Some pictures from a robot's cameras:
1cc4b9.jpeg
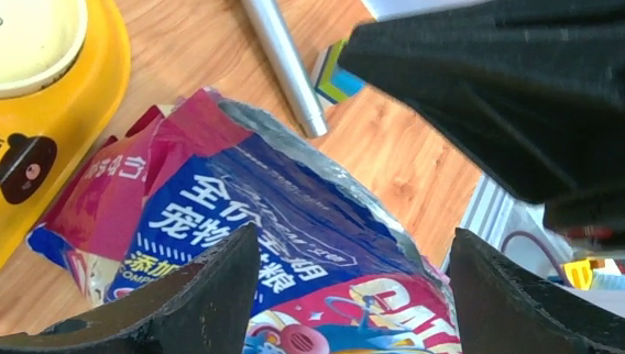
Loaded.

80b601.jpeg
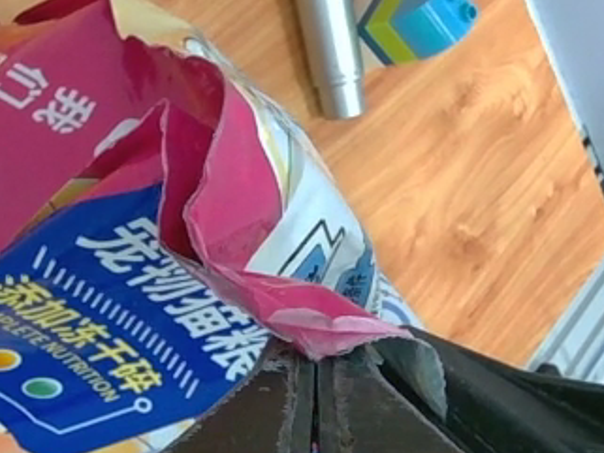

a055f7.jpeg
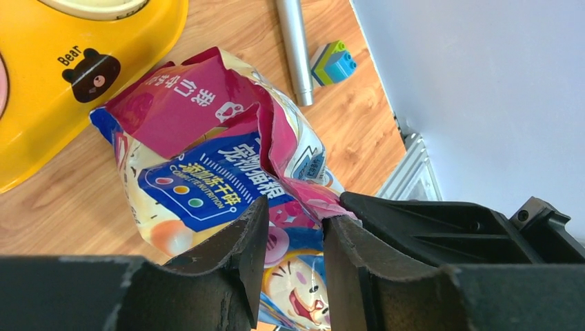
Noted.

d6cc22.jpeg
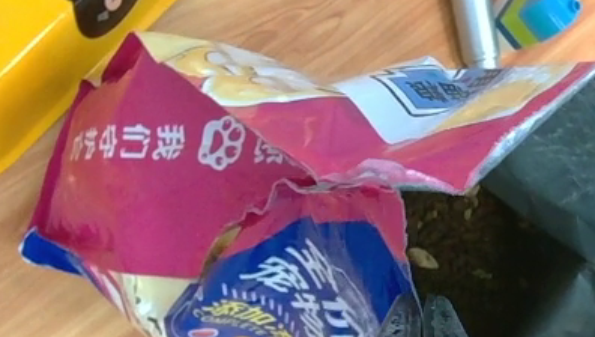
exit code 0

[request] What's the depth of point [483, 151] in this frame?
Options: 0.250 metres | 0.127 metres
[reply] 0.127 metres
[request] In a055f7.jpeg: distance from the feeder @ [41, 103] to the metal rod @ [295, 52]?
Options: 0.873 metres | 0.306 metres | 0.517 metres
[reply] 0.306 metres
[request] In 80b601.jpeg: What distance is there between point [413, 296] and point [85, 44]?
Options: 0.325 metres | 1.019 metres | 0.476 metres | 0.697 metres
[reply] 0.325 metres
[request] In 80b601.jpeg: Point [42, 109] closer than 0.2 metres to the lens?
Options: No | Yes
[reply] No
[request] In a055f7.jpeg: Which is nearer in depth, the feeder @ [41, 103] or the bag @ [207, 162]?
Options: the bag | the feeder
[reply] the bag
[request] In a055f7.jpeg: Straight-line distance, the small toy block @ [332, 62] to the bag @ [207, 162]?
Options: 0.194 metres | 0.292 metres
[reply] 0.292 metres
